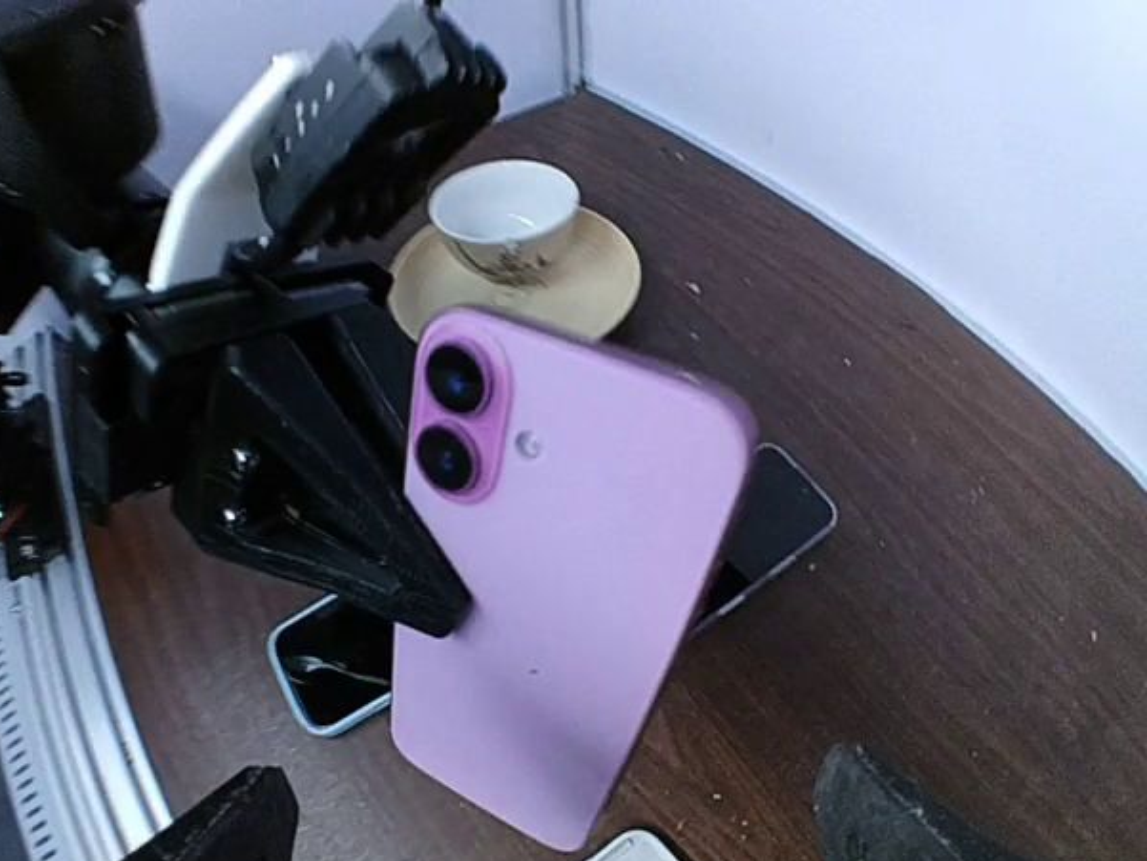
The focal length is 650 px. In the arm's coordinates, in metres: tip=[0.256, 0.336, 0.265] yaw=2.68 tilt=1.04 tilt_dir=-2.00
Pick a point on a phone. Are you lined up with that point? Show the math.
Phone: pixel (565, 592)
Going straight down, the gripper lands at: (573, 823)
Offset right in the picture ≈ 0.002 m
Offset up in the picture ≈ 0.043 m
Picture right, in the arm's axes = (cos(yaw), sin(yaw)) = (cos(2.68), sin(2.68)) = (-0.895, 0.445)
Picture up, in the arm's axes = (-sin(yaw), cos(yaw)) = (-0.445, -0.895)
Move = offset right × picture right + offset up × picture up = 0.002 × (-0.895, 0.445) + 0.043 × (-0.445, -0.895) = (-0.021, -0.038) m
New position = tip + move = (0.256, 0.336) + (-0.021, -0.038) = (0.235, 0.298) m
Distance to move = √((-0.021)² + (-0.038)²) = 0.043 m
Lined up (within 0.02 m)? 0.043 ≥ 0.02, so no
